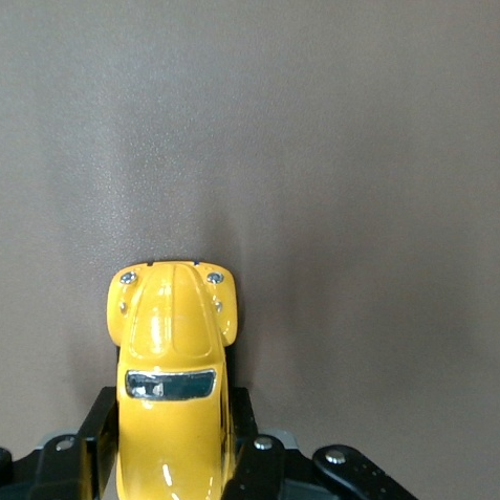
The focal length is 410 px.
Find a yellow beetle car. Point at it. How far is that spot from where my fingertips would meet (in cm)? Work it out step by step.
Where the fingertips would meet: at (173, 409), depth ~ 16.4 cm
Yellow beetle car: at (171, 309), depth ~ 13.8 cm
Ahead = object depth - fingertip depth = 13.8 - 16.4 = -2.6 cm
Right of the fingertips ~ 0.1 cm
Down from the fingertips ~ -4.4 cm
Total distance = sqrt(ahead**2 + right**2 + down**2) = sqrt((-2.6)**2 + 0.1**2 + (-4.4)**2) = 5.1 cm
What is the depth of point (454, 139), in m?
0.147
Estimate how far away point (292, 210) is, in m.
0.153
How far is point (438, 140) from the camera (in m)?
0.147
